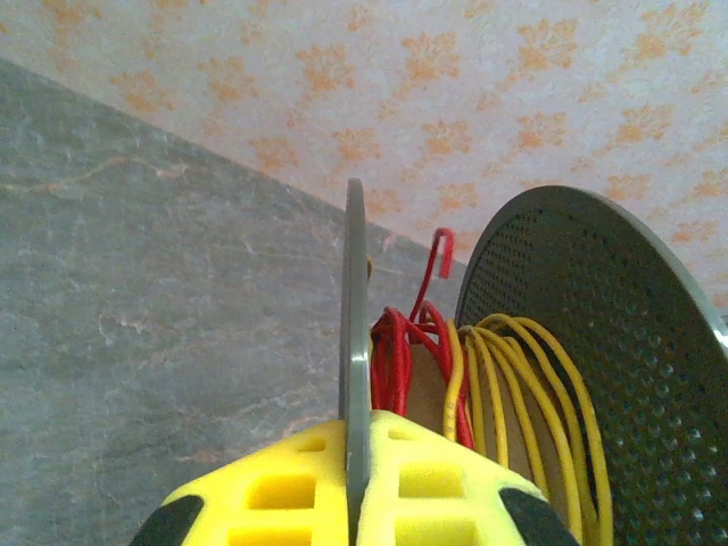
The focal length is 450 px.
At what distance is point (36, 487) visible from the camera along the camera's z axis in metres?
0.31

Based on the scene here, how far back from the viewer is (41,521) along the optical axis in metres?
0.30

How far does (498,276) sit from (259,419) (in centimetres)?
29.9

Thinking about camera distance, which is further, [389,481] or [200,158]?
[200,158]

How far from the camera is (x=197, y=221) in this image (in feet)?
1.50

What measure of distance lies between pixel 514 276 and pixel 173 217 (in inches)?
14.57

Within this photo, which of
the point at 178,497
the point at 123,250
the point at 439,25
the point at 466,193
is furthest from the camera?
the point at 466,193

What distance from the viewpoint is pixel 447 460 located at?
0.234 feet

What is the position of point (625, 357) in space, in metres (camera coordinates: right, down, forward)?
(0.070, 0.022, 0.117)

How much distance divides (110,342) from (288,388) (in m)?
0.16

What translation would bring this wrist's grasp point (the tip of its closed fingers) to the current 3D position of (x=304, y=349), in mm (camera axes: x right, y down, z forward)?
(-57, 44, 369)

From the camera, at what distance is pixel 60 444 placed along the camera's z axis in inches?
12.86

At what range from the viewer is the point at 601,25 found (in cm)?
35.6

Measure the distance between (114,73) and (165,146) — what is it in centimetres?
8.0

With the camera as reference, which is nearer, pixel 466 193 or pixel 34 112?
pixel 34 112

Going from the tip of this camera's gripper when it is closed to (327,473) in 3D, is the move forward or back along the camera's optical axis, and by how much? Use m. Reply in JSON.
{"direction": "back", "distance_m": 0.025}

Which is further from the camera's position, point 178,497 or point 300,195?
point 300,195

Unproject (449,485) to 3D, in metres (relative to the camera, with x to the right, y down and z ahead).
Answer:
(0.015, 0.034, 0.071)

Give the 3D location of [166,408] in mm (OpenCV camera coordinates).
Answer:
(-161, 113, 373)

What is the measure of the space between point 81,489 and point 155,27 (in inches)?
14.84

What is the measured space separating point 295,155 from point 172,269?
0.603 ft

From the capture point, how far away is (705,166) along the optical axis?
473 mm

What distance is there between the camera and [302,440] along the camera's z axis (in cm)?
8.0

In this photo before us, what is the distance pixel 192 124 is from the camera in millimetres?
473

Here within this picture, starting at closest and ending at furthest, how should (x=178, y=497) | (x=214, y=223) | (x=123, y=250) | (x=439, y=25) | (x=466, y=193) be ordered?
(x=178, y=497)
(x=439, y=25)
(x=123, y=250)
(x=214, y=223)
(x=466, y=193)

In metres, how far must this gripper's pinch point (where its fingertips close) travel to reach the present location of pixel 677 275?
0.08

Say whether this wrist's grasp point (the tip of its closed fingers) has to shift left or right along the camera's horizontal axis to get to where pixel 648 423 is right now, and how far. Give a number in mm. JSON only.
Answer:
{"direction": "right", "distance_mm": 70}
